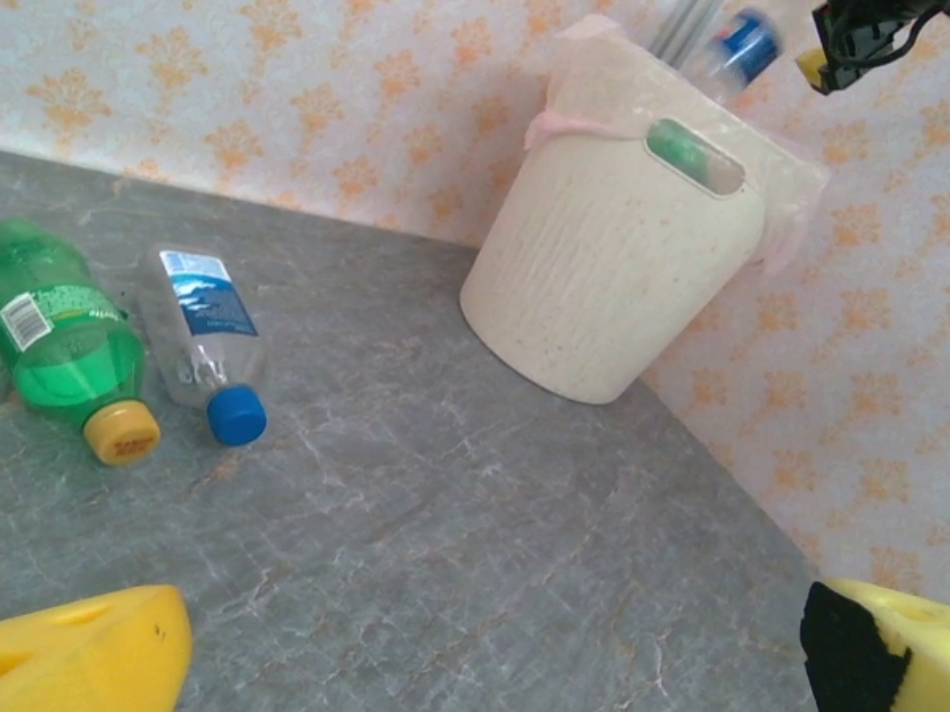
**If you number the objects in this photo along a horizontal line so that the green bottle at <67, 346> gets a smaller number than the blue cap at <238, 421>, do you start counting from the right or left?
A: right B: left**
B

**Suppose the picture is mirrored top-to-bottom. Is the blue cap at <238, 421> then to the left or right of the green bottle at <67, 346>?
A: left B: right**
B

